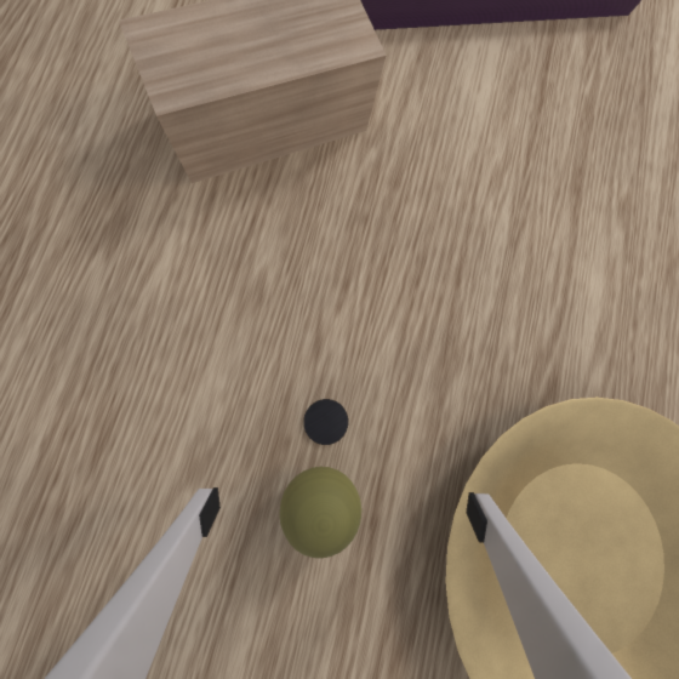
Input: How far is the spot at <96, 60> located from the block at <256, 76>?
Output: 12.6 cm
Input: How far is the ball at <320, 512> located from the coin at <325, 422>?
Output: 5.1 cm
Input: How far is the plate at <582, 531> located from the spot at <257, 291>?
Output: 23.3 cm
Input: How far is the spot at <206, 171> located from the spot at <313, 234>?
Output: 7.1 cm
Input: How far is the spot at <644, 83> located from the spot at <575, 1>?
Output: 7.8 cm
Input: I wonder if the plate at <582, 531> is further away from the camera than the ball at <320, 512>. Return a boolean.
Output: true
